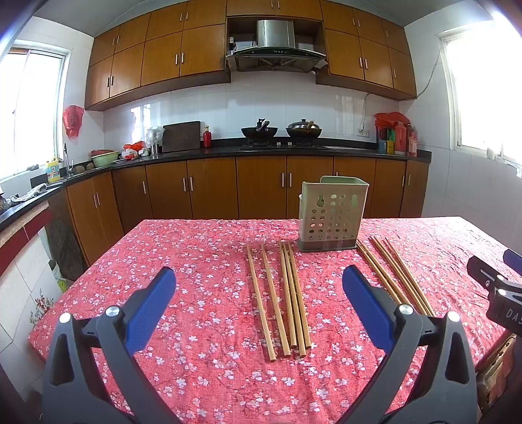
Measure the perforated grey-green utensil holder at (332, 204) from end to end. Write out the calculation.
Physical size ≈ 15.2 cm
Edges: (331, 250), (334, 176)
Size in pixels = √((334 − 331)² + (250 − 176)²) = 74 px
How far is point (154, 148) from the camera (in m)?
1.769
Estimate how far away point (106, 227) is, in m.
1.316
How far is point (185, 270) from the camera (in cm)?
33.1
